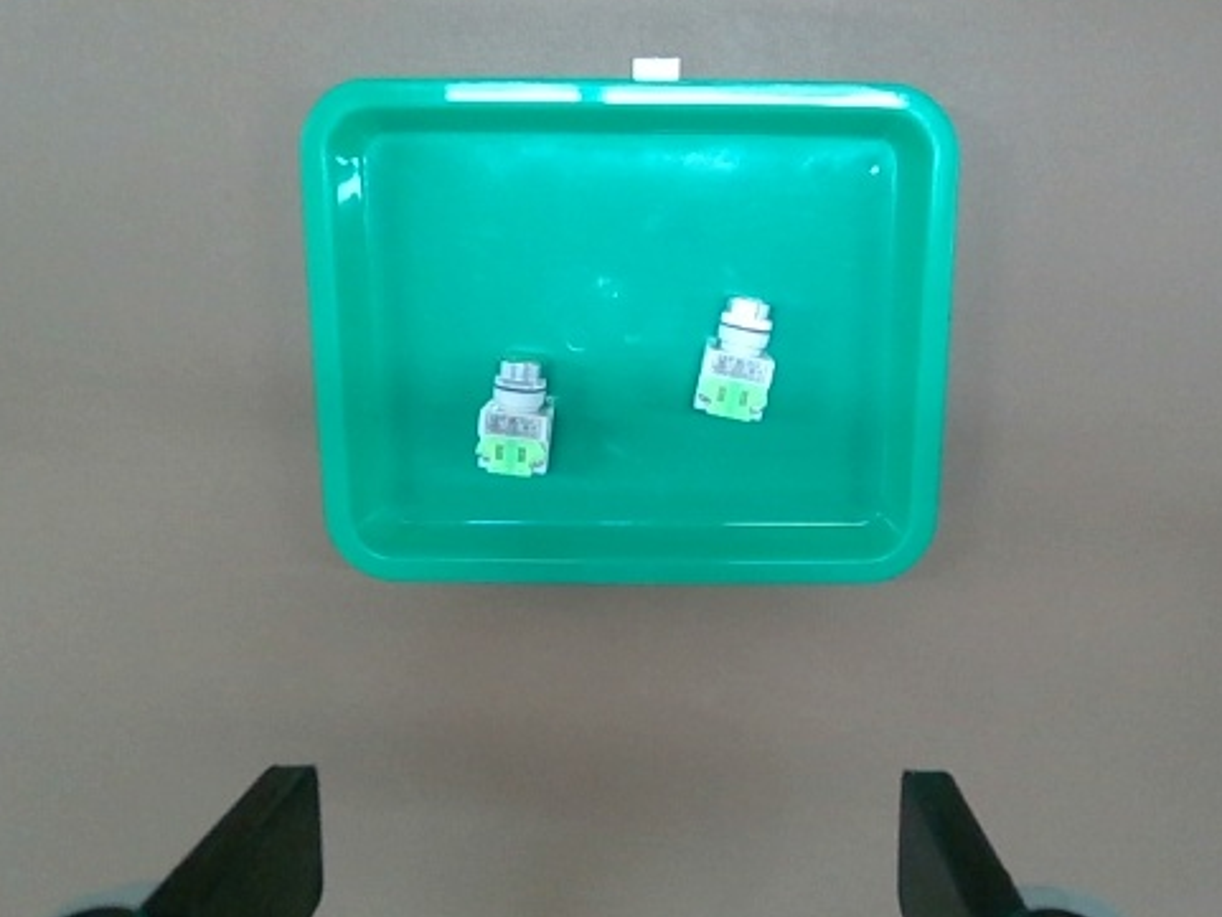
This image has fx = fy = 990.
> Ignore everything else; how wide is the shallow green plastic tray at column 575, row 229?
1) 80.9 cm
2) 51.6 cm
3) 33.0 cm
3
